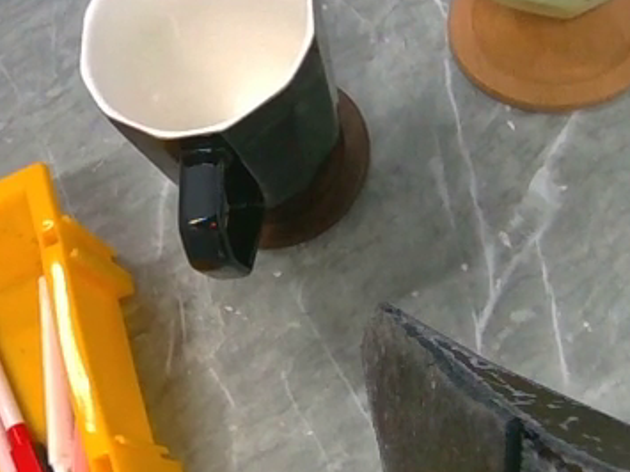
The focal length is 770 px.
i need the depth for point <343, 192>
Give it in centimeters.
35.0
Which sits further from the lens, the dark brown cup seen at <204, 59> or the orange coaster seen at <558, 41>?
orange coaster
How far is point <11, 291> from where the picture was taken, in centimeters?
36.0
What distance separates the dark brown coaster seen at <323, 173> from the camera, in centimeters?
32.9
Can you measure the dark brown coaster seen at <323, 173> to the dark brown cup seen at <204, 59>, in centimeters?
7.0
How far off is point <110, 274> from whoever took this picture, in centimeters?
32.4
